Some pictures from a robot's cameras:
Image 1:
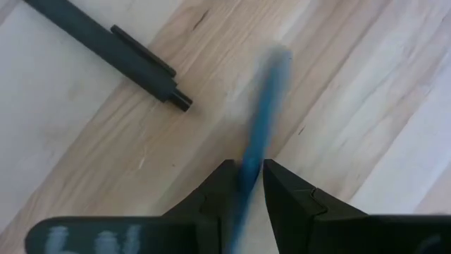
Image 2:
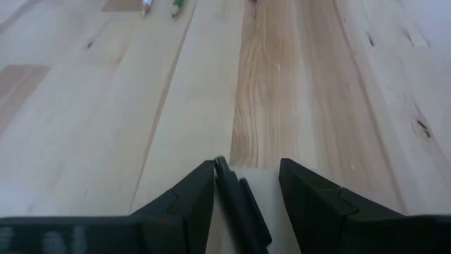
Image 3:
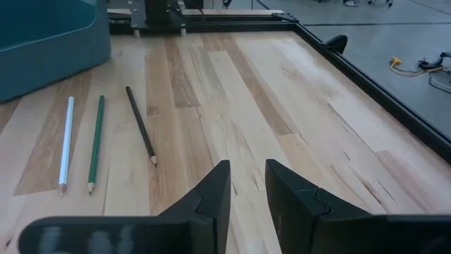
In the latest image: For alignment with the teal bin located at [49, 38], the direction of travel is left.
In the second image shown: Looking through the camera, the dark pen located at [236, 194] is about 4 inches away.
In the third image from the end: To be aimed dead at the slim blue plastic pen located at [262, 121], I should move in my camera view up.
